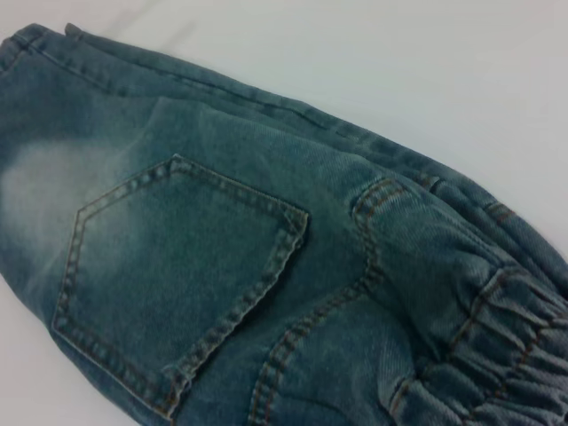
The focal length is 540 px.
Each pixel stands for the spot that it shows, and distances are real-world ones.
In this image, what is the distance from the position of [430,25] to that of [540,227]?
6.08 inches

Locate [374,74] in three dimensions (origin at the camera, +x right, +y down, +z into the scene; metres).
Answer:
(0.053, -0.088, 0.339)

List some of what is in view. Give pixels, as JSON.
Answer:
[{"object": "puckered waist", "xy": [498, 346]}, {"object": "pocket", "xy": [177, 275]}]

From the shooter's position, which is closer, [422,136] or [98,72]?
[422,136]

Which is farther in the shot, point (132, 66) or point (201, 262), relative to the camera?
point (132, 66)

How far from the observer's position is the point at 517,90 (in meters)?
0.296

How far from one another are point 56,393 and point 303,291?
159 mm

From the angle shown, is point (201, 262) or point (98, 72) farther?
point (98, 72)

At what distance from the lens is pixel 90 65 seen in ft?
1.440

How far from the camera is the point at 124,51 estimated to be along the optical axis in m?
0.440

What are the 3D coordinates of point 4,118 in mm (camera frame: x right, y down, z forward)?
(-233, -78, 444)

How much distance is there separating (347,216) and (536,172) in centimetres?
9.6

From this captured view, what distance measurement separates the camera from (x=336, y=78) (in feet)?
1.148

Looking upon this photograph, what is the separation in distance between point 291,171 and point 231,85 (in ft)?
0.344

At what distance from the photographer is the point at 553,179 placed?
26.5 cm

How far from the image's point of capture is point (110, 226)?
1.115 ft

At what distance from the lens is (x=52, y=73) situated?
452mm

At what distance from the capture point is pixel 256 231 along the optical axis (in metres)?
0.302
